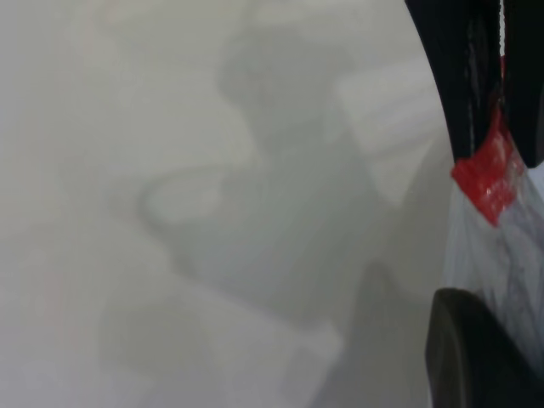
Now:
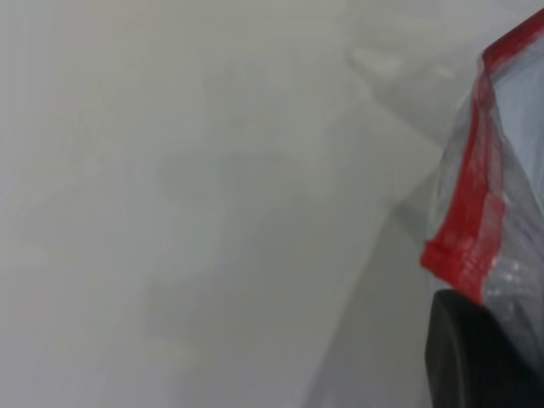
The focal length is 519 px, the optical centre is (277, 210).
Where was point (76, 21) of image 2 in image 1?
out of view
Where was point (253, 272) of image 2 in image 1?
[146, 367]
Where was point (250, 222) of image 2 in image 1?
[140, 304]
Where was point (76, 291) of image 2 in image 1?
out of view
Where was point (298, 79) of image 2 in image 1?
[188, 129]
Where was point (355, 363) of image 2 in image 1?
out of view
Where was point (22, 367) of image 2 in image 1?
out of view
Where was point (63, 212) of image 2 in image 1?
out of view
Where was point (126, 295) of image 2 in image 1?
out of view
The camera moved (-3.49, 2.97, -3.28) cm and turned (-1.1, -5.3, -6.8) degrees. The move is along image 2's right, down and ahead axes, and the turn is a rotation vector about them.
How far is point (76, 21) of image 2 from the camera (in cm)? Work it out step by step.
Same point in image 1: out of view, so can't triangulate
Estimated depth ~ 40.1 cm
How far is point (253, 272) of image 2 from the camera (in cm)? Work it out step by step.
Same point in image 1: (146, 367)
Lens distortion: small
Corrected for the turn = (146, 367) rotated by (1.1, 5.3, 6.8) degrees = (180, 340)
Parallax in x = 180 - 253 = -73 px
Pixels from centre = 180 - 277 = -97 px
Depth = (focal length * move right - pixels from centre * move ahead) / parallax = (519 * (-3.49) - (-97) * (-3.28)) / (-73) = (-1811.31 - 318.16) / (-73) = -2129.47 / (-73) = 29.2 cm
